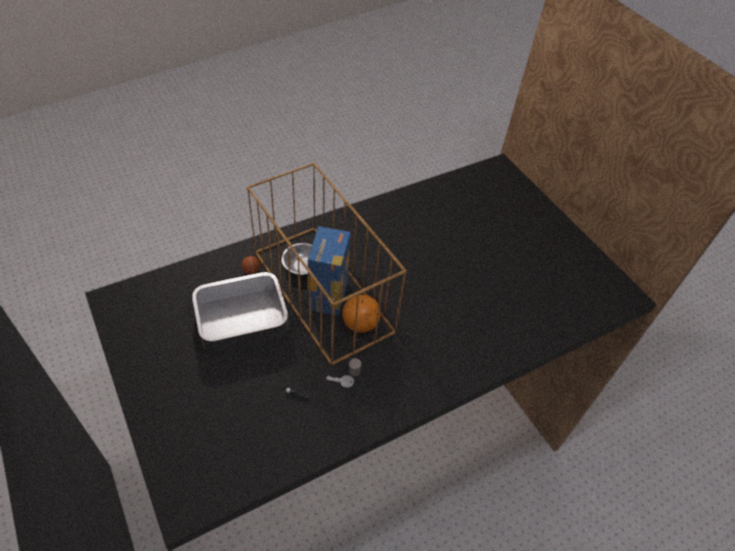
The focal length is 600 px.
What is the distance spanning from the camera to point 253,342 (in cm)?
128.1

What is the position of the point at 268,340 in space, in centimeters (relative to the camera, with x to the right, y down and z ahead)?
(-21.1, 13.8, 129.2)

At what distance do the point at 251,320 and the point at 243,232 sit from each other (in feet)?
4.474

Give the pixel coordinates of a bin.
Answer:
(240, 313)

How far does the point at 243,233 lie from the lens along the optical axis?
263.4 cm

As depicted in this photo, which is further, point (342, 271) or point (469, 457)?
point (469, 457)

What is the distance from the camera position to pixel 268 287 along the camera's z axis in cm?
138.3

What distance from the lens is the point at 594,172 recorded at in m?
1.470

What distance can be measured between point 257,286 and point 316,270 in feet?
0.623

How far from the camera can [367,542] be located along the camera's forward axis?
73.00 inches

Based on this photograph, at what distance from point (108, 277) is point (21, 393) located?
1333 millimetres

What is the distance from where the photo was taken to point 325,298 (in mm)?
1320

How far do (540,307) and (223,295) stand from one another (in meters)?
0.729

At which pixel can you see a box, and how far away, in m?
(329, 268), 1.238 m

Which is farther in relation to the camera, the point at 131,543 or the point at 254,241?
the point at 131,543

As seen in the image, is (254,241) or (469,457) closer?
(254,241)

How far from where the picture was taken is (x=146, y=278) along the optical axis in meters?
1.393

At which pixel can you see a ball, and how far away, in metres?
[251,264], 1.389 metres

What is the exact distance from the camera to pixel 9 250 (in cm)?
249.6

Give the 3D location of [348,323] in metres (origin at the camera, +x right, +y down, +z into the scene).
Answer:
(-0.040, 0.104, 1.298)
